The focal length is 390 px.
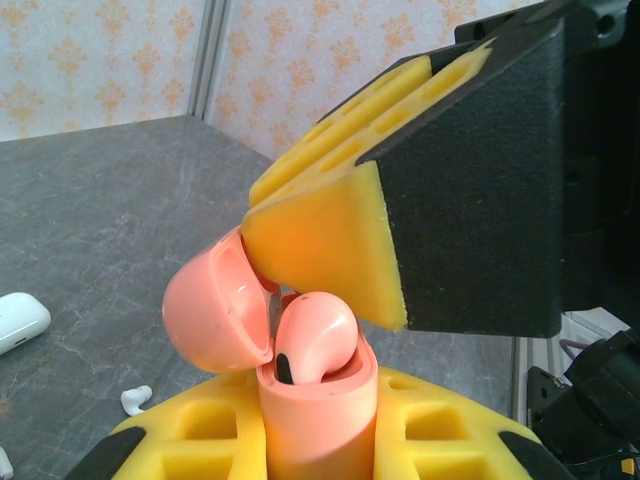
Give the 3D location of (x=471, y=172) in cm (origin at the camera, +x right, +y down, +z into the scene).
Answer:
(2.6, -1.1, 6.6)

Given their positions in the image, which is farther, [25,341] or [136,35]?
[136,35]

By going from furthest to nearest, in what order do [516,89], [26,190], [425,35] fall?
1. [425,35]
2. [26,190]
3. [516,89]

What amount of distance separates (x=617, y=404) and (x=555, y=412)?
0.259 ft

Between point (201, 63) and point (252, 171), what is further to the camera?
point (201, 63)

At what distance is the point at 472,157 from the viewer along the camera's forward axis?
0.065m

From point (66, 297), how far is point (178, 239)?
145 millimetres

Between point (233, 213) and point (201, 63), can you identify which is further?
point (201, 63)

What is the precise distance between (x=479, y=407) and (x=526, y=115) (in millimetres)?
49

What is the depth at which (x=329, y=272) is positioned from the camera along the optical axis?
79 mm

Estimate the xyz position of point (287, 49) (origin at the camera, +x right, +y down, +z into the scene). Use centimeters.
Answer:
(-5.1, -35.1, 71.8)

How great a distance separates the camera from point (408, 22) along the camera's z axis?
2.017ft

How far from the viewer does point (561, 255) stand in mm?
73

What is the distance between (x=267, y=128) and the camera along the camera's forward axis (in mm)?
797

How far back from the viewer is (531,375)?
488 mm

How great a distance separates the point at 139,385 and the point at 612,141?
1.118 ft

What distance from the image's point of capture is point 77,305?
35.5 centimetres

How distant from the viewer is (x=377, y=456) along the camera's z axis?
0.057 meters

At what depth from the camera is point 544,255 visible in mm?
72

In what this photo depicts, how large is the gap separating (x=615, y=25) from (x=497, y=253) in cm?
4.2

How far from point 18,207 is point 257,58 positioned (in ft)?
1.638

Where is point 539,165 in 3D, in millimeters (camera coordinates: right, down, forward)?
(38, -13, 65)

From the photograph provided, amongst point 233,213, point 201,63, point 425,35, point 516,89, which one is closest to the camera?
point 516,89
